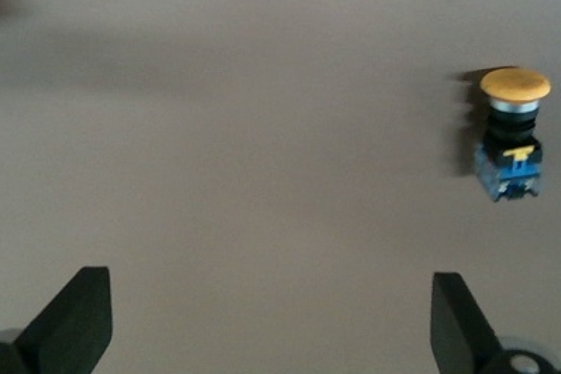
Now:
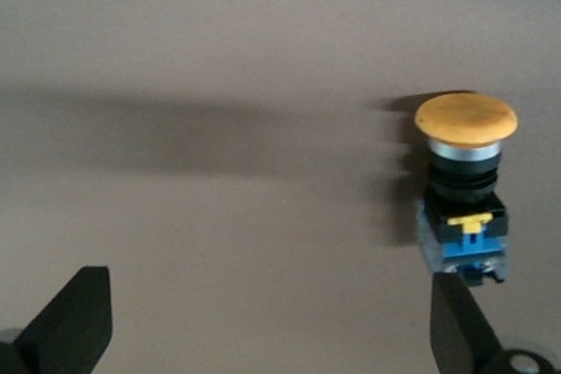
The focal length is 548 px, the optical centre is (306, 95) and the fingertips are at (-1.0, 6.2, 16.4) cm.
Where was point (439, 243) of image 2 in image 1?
[495, 169]
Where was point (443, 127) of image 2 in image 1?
[501, 90]
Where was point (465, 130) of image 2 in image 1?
[517, 92]
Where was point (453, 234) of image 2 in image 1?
[506, 162]
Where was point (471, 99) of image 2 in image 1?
[518, 72]
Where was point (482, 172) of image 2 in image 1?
[526, 120]
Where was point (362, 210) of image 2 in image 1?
[436, 151]
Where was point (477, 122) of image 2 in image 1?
[524, 86]
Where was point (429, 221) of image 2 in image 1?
[488, 154]
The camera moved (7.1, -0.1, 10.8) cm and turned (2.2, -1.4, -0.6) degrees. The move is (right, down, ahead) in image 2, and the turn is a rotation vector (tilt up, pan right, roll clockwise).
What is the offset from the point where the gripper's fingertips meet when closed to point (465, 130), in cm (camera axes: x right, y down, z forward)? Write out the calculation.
Match in image 1: (517, 92)
Lens distortion: small
Without the rotation = (517, 92) rotated by (-2.2, 1.4, 0.6) degrees = (533, 115)
Shift in x = 533 - 465 = 68 px
Pixels from centre = 533 - 306 = 227 px
Depth = (focal length * move right - pixels from centre * move ahead) / shift = (548 * 7.1 - 227 * 10.8) / 68 = (3890.8 - 2451.6) / 68 = 1439.2 / 68 = 21.2 cm
Right of the camera = (x - centre x) * depth / focal length = (465 - 306) * 21.2 / 548 = 6.2 cm
Down from the camera = (y - centre y) * depth / focal length = (130 - 95) * 21.2 / 548 = 1.4 cm
Offset = (right, down, depth) - fingertips = (6.2, 1.4, 21.2) - (-1.0, 6.2, 16.4) = (7.2, -4.8, 4.8) cm
Between the fingers? no
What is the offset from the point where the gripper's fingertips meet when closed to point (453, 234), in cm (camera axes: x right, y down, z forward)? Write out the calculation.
Match in image 1: (506, 162)
Lens distortion: small
Without the rotation = (506, 162) rotated by (-2.2, 1.4, 0.6) degrees = (522, 186)
Shift in x = 522 - 453 = 69 px
Pixels from centre = 522 - 306 = 216 px
Depth = (focal length * move right - pixels from centre * move ahead) / shift = (548 * 7.1 - 216 * 10.8) / 69 = (3890.8 - 2332.8) / 69 = 1558 / 69 = 22.6 cm
Right of the camera = (x - centre x) * depth / focal length = (453 - 306) * 22.6 / 548 = 6.1 cm
Down from the camera = (y - centre y) * depth / focal length = (234 - 95) * 22.6 / 548 = 5.7 cm
Offset = (right, down, depth) - fingertips = (6.1, 5.7, 22.6) - (-1.0, 6.2, 16.4) = (7.1, -0.5, 6.2) cm
Between the fingers? no
